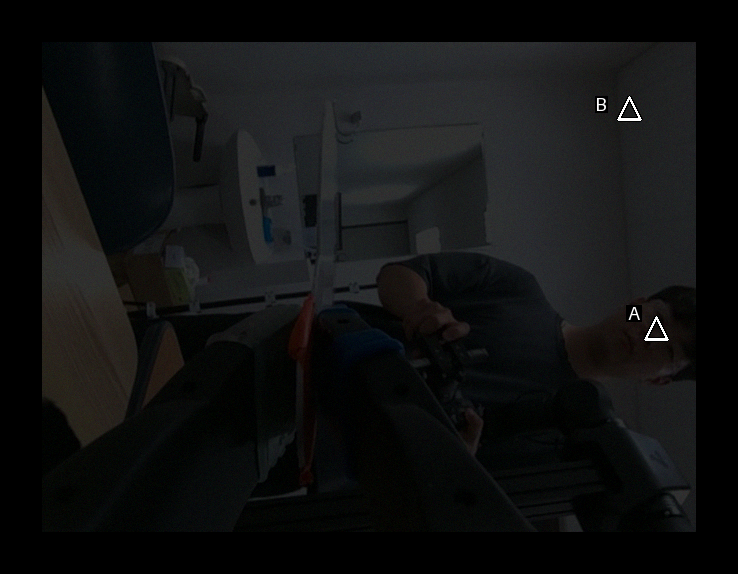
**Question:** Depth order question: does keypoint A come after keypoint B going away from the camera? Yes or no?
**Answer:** no

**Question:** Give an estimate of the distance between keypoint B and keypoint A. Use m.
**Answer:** 1.90 m

